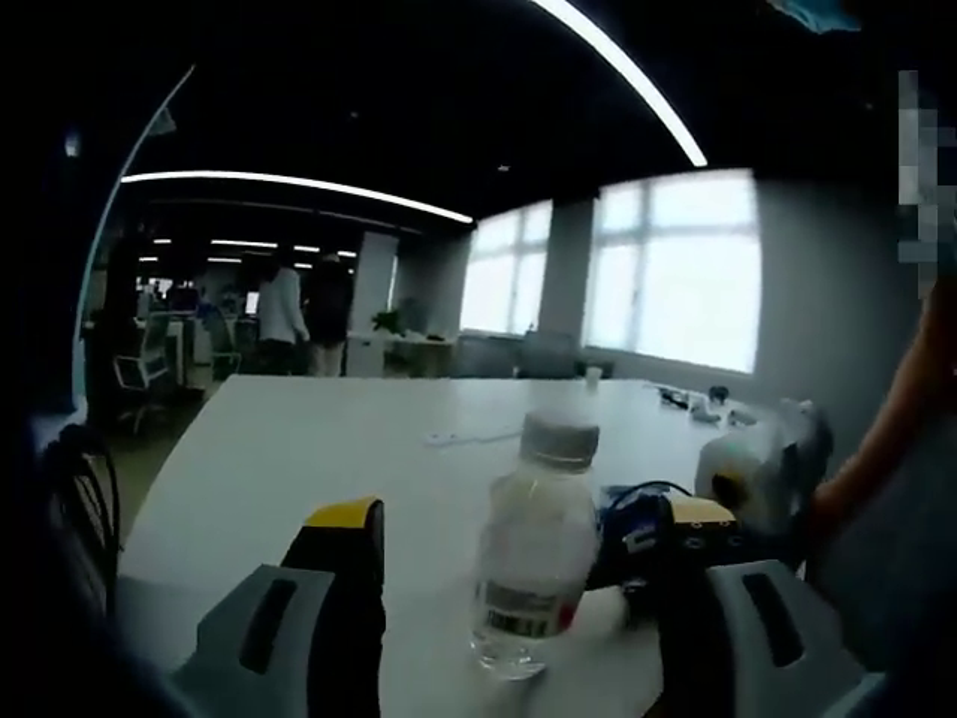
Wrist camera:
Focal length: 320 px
Work out the camera-relative left/right, up/down and forward/back move that takes the bottle at (x=540, y=534) to the spot where the white cap at (x=559, y=442) is. Answer: right 0.3 inches, up 1.6 inches and forward 0.1 inches
Is the gripper opening of 1.9 inches wide enough to fit around the white cap at (x=559, y=442)? Answer: yes
